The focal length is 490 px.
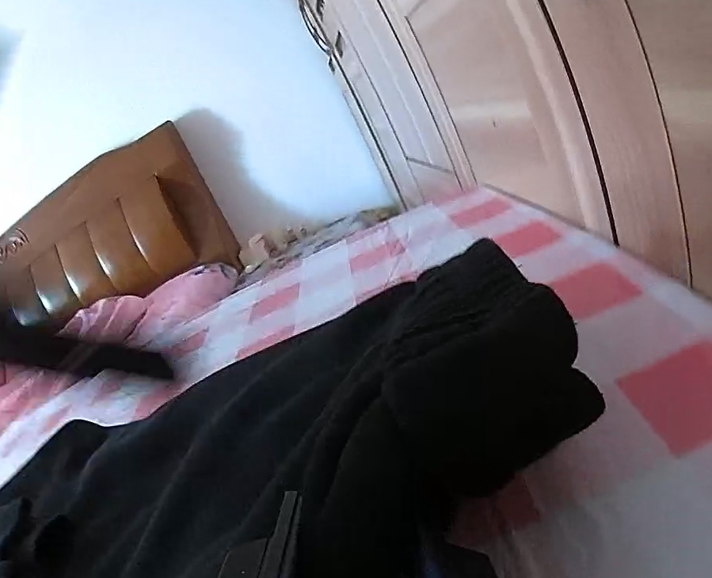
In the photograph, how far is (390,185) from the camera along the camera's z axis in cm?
166.9

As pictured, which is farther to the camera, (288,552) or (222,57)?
(222,57)

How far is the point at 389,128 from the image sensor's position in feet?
3.731

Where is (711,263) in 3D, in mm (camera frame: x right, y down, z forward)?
(196, -25, 223)

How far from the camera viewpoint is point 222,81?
5.557 ft

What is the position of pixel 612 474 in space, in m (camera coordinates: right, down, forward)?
(0.102, 0.068, 0.164)

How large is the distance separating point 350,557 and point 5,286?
220.0 cm

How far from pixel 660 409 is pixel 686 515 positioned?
58mm

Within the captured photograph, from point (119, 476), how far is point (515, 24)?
1.415 feet

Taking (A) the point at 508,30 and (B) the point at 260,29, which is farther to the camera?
(B) the point at 260,29

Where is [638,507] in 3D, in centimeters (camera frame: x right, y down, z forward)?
(10.5, 7.4, 14.5)

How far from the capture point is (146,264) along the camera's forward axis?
169.1 centimetres

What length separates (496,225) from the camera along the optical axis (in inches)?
17.73

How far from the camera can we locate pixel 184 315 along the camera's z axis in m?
1.269

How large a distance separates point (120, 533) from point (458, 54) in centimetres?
51.4

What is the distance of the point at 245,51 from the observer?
5.451 feet

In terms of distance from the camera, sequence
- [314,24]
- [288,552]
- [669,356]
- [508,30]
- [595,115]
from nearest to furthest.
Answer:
[288,552] → [669,356] → [595,115] → [508,30] → [314,24]

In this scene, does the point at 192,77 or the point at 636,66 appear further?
the point at 192,77

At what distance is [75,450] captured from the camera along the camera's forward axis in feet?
1.129

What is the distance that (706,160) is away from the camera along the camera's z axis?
7.68 inches

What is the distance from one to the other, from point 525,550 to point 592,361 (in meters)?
0.114

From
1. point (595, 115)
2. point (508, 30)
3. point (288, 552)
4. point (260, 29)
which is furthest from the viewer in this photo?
point (260, 29)

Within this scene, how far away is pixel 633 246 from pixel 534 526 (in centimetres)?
23.0
